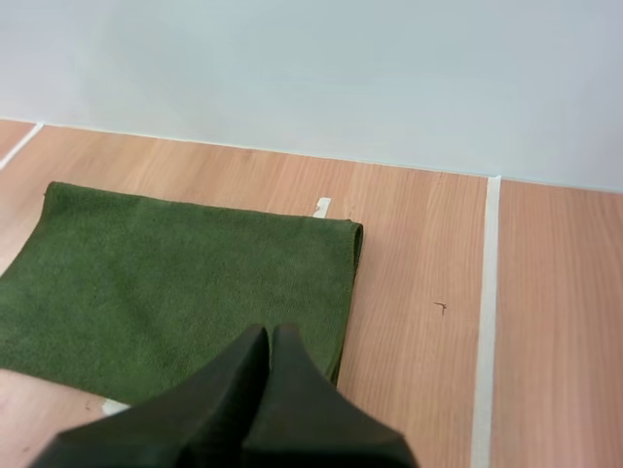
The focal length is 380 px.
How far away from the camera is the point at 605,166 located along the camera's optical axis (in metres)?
0.339

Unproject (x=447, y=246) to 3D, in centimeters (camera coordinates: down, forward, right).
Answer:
(0.9, 36.1, 12.6)

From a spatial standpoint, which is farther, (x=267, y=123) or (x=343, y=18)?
(x=267, y=123)

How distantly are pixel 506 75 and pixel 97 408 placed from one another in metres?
0.420

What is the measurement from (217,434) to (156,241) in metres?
0.347

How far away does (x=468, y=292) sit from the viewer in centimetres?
33.2

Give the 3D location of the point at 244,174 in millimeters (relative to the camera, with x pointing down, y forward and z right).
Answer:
(-73, 434, -82)

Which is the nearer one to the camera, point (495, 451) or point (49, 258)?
point (495, 451)

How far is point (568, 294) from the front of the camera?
324 mm

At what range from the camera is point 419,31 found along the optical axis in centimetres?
28.9

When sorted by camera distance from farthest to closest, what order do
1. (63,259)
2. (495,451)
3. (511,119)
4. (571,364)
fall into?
(63,259), (511,119), (571,364), (495,451)

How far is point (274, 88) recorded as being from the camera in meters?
0.378

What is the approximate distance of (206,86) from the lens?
40.3 cm

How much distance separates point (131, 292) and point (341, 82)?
0.896ft

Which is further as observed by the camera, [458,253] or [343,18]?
[458,253]

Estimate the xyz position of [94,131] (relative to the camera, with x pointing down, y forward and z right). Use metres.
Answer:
(-0.142, 0.501, -0.296)

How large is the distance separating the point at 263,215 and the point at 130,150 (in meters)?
0.220

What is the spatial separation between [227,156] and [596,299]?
39.9cm

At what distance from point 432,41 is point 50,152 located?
1.555 ft

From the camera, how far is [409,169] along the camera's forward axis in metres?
0.417

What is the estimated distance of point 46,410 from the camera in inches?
11.86

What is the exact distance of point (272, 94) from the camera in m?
0.385

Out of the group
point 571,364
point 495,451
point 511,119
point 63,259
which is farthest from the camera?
point 63,259
